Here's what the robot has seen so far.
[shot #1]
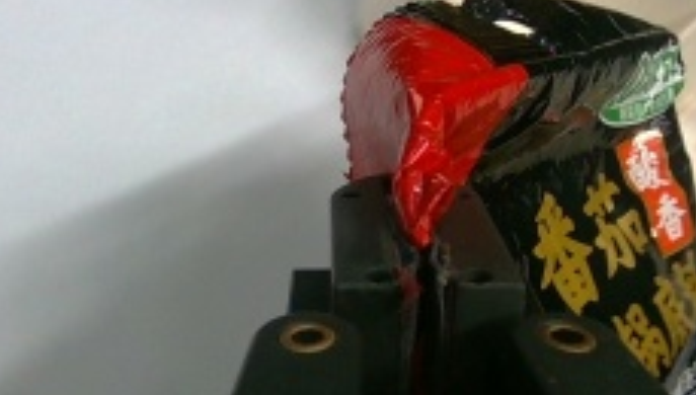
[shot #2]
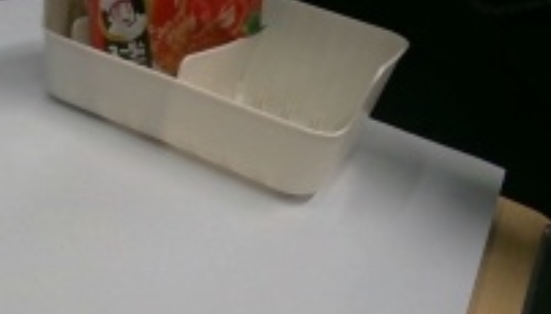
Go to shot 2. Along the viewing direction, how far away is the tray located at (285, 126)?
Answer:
36.0 cm
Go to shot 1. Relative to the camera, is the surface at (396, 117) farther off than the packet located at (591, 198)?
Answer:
No
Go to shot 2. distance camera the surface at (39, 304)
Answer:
24.0 cm
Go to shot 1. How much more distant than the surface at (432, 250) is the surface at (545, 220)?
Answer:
4.6 cm
